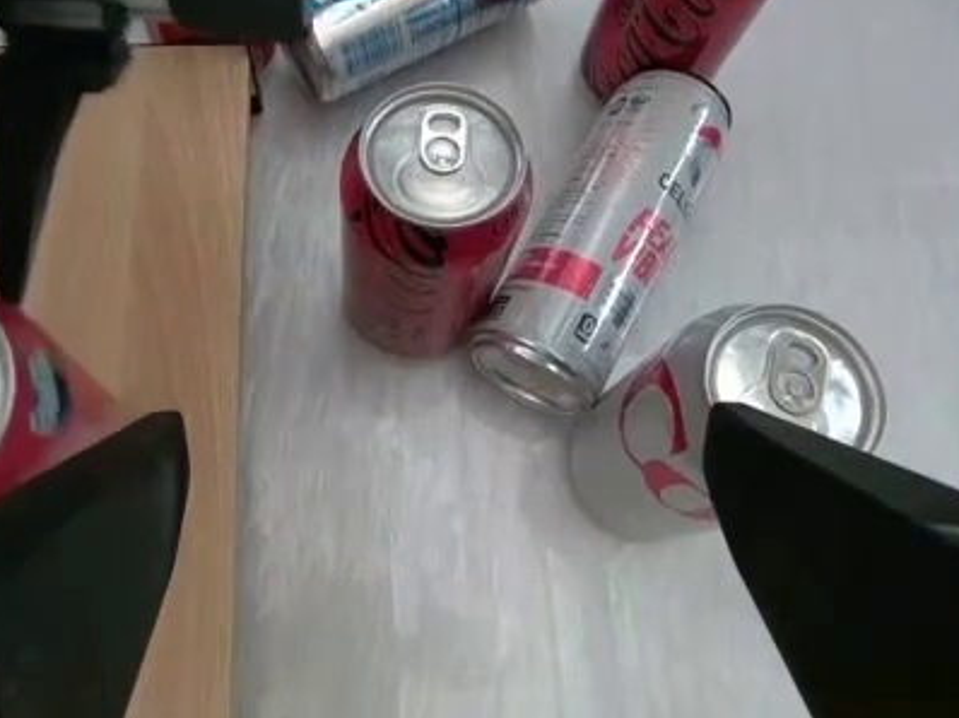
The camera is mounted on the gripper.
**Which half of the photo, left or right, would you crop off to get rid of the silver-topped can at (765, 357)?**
right

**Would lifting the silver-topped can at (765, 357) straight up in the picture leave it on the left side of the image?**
no

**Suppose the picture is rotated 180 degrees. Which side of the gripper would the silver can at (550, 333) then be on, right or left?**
left

